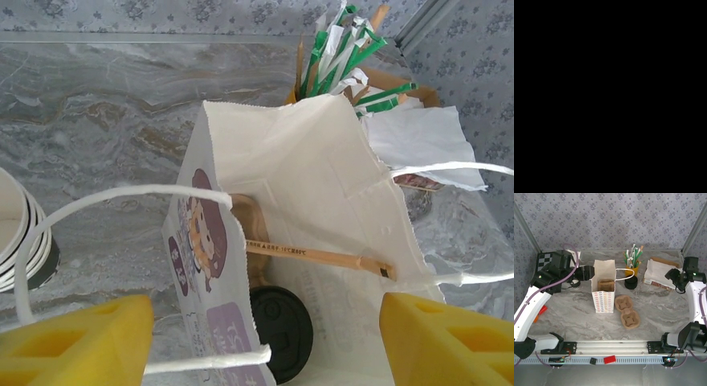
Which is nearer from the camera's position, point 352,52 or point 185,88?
point 352,52

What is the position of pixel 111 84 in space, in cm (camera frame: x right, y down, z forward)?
(-22.8, -16.6, 47.6)

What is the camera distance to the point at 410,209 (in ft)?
1.903

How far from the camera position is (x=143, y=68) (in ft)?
1.659

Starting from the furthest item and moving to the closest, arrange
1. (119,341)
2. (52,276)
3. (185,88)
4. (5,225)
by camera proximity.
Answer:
1. (185,88)
2. (52,276)
3. (5,225)
4. (119,341)

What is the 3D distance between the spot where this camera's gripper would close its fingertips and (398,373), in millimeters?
39

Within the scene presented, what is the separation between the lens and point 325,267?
30.5cm

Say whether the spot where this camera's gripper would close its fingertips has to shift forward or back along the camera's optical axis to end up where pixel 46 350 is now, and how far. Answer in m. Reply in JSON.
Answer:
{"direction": "back", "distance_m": 0.023}

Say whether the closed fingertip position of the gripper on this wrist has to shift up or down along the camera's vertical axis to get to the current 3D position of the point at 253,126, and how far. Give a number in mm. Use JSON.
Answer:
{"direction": "up", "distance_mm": 82}

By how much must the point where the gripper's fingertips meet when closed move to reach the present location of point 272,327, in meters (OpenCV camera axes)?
(0.009, 0.088, 0.197)

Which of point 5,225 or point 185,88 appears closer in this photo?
point 5,225

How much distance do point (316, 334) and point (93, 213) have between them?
1.003 ft

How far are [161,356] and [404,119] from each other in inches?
23.29

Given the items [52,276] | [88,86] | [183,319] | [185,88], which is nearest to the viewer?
[52,276]

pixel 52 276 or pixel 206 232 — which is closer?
pixel 206 232

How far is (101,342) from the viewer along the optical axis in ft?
0.218

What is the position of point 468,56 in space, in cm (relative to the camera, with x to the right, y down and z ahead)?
(47.1, -31.2, 70.7)

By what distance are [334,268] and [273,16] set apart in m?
0.533

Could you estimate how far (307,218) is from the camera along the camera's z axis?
314 millimetres

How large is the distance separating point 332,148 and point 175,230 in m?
0.206

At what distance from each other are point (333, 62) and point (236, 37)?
28.8 cm

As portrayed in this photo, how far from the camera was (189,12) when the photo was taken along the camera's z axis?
54.8cm

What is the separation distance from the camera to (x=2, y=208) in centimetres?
27.9

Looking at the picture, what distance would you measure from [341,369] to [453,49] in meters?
0.769

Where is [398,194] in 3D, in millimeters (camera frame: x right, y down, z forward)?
(94, 0, 215)

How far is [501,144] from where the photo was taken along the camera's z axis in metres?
0.684

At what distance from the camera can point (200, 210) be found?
0.216 metres
